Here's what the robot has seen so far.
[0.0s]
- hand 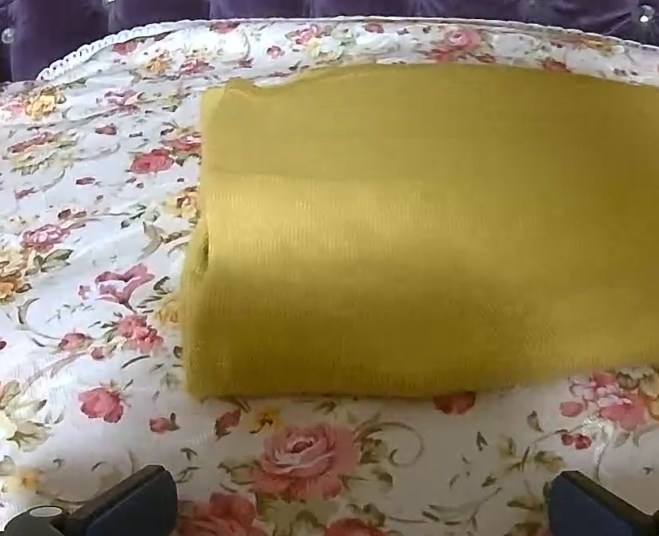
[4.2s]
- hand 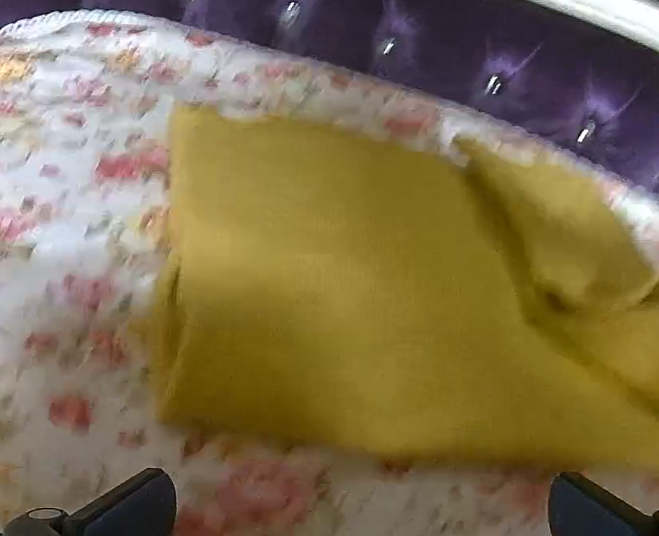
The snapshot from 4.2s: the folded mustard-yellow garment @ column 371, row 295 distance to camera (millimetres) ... 253
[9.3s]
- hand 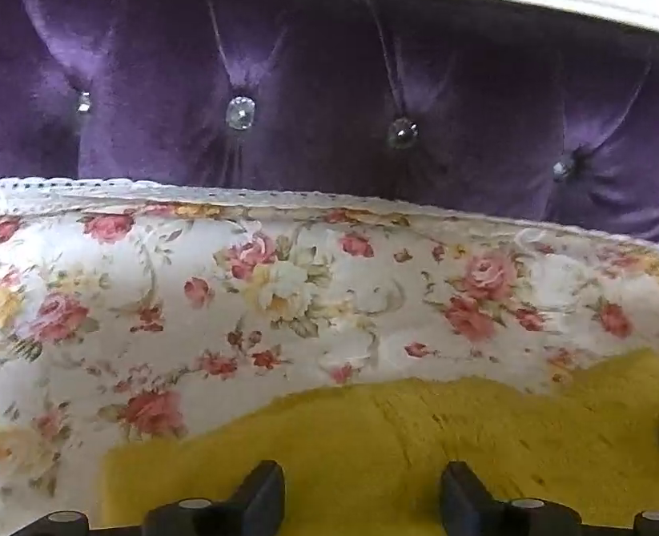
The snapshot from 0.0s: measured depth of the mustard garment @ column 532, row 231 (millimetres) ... 217
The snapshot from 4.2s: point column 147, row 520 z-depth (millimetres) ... 113
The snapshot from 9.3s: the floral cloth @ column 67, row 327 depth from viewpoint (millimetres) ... 226
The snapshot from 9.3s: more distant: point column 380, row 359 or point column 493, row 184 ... point column 493, row 184
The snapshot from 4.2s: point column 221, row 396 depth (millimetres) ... 178
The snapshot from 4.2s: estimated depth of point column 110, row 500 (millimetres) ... 105
